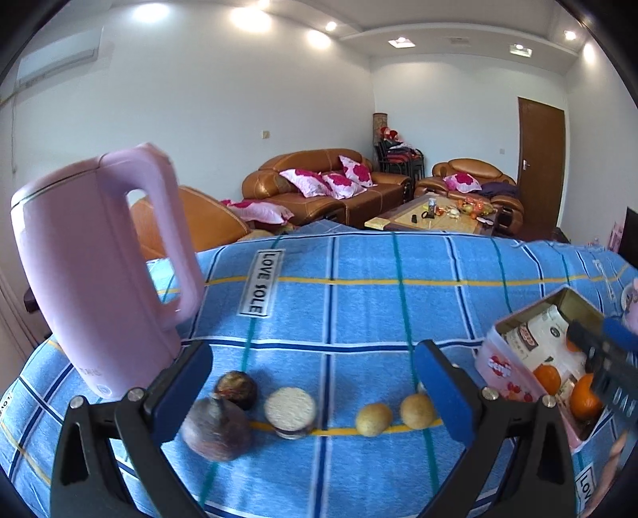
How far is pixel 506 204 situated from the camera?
7.206ft

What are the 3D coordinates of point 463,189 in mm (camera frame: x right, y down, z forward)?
(1947, -1073, 2561)

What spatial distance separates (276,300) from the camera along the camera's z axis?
25.6cm

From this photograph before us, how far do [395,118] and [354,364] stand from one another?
179.10 inches

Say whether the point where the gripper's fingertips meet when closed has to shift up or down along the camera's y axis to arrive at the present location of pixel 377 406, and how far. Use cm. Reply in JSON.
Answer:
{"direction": "down", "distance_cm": 6.1}

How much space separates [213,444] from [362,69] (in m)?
4.81

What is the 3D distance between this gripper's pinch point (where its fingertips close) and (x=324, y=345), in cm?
9.5

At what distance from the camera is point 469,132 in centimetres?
280.5

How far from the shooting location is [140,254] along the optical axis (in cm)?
18.1

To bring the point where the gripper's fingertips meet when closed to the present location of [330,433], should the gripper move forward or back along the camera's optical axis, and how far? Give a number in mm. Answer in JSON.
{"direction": "forward", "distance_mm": 23}

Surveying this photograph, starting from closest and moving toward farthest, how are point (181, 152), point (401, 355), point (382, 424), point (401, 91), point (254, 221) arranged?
point (382, 424)
point (401, 355)
point (254, 221)
point (181, 152)
point (401, 91)

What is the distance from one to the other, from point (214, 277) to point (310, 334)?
146 mm

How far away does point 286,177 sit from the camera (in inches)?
85.61

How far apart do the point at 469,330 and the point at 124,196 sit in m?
0.35

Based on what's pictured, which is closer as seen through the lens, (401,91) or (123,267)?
(123,267)

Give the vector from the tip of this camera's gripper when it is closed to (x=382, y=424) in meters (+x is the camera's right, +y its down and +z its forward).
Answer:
(0.050, 0.072, 0.012)

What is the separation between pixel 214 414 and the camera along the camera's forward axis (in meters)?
0.13

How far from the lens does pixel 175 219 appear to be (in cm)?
16.3

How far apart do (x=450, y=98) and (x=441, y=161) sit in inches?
46.17

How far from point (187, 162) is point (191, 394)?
2.24m

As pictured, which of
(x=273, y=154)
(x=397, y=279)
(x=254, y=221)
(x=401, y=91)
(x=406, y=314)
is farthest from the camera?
(x=401, y=91)

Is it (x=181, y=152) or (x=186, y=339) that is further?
(x=181, y=152)

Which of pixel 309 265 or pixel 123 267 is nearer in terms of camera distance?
pixel 123 267

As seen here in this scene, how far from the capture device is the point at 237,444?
123 mm

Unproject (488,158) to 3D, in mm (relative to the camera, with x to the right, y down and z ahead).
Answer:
(2784, -1797, 2787)

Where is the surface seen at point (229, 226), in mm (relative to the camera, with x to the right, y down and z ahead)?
(-327, -181, 918)

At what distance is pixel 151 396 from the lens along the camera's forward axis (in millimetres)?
63
